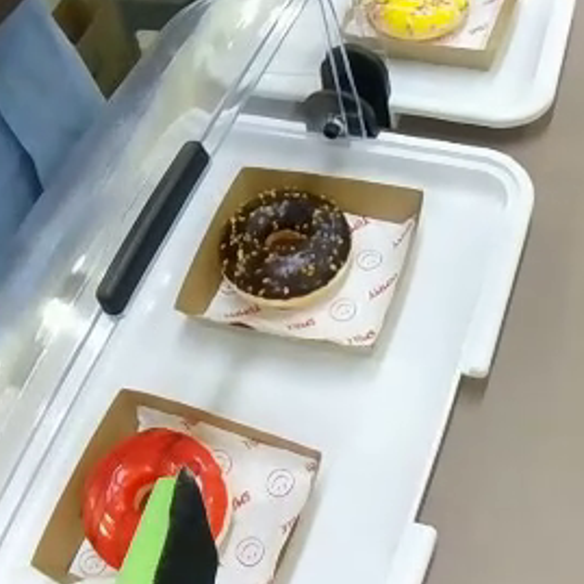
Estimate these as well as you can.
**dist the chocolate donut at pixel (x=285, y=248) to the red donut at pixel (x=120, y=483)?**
19.2 cm

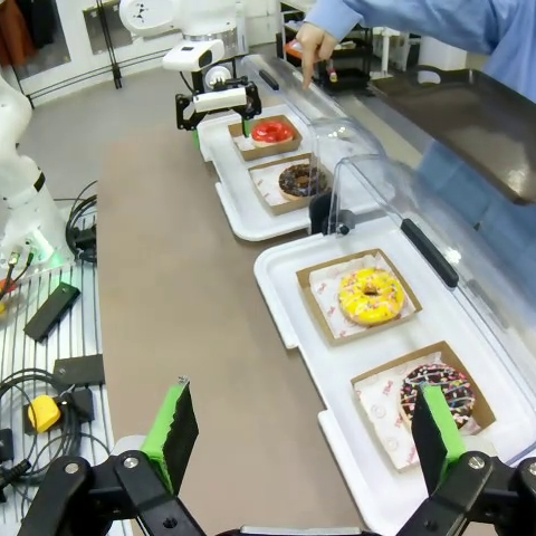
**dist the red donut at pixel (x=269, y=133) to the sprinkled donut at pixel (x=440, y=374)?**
62.6 cm

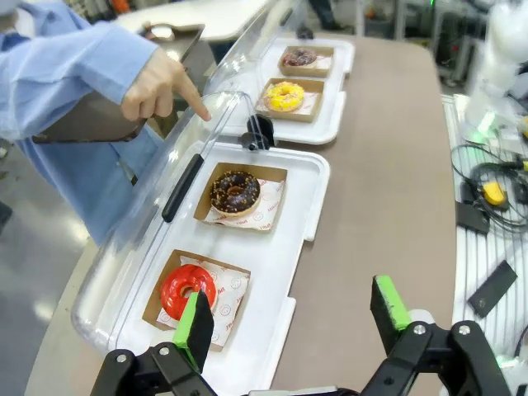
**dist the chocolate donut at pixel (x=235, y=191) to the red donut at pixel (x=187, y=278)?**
17.6 cm

